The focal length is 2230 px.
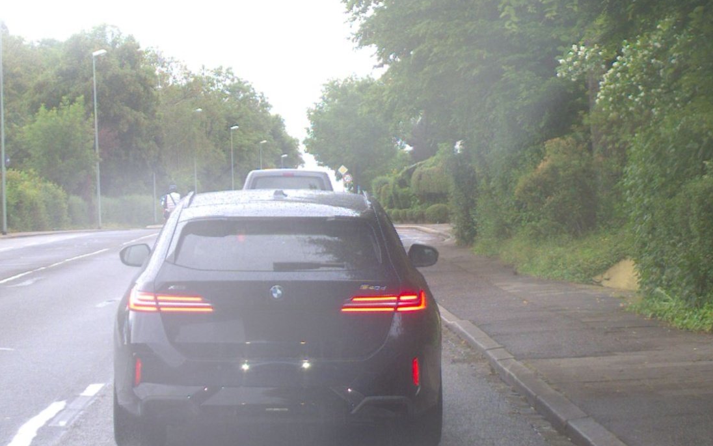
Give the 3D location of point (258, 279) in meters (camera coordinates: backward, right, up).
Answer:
(-11.64, -0.51, -0.29)

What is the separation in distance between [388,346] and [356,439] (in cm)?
51

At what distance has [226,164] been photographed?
460 inches

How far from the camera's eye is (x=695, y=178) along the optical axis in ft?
75.9

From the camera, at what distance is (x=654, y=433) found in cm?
1289

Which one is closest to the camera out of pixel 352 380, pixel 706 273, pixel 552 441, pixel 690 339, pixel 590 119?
pixel 352 380

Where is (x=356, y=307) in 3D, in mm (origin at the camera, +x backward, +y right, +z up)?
(-11698, -3, -442)

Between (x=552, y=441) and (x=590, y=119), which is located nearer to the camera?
(x=552, y=441)

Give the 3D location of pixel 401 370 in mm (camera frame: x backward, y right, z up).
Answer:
(-11710, 237, -766)

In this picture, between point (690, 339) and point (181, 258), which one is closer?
point (181, 258)

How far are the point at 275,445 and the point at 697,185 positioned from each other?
11.9 m

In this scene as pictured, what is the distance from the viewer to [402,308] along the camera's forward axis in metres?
11.7

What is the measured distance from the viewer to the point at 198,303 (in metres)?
11.6

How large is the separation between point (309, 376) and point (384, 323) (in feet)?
1.59

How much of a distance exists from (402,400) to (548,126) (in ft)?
86.2

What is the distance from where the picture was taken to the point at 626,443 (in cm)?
1277

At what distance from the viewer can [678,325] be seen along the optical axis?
855 inches

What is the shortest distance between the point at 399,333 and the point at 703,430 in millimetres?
2330

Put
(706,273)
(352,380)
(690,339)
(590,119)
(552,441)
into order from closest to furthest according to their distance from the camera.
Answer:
(352,380), (552,441), (690,339), (706,273), (590,119)

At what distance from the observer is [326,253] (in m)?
11.7

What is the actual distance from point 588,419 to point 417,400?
8.23 feet

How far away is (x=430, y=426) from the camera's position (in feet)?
38.4

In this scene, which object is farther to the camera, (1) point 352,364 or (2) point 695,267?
(2) point 695,267
